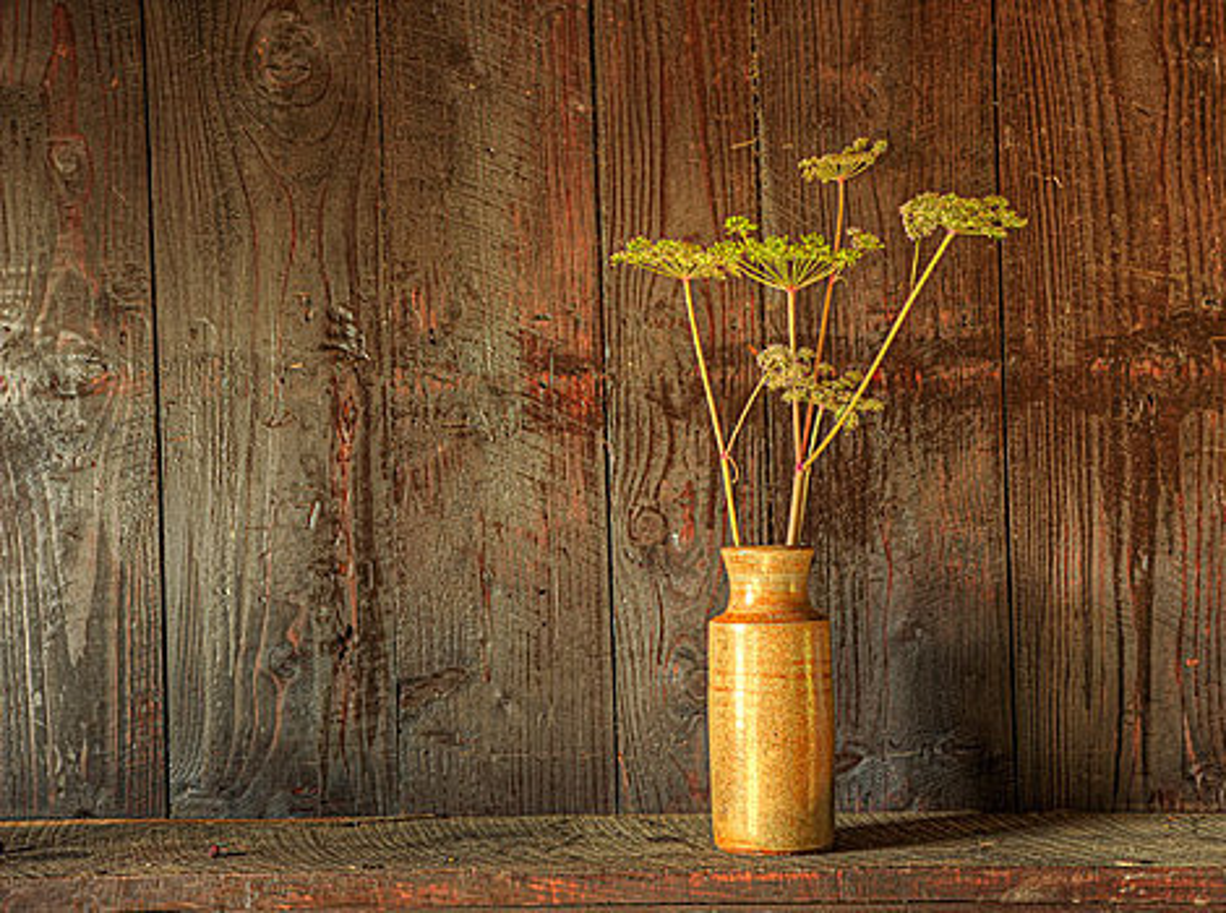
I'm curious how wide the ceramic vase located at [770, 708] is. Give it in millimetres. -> 74 mm.
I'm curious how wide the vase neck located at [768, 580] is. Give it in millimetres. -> 47 mm.
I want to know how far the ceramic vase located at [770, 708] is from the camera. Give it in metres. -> 1.165 m.
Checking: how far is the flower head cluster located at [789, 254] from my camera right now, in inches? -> 46.5 in.
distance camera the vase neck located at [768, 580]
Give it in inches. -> 46.5 in.
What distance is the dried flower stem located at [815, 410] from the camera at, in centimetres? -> 130.5 cm.
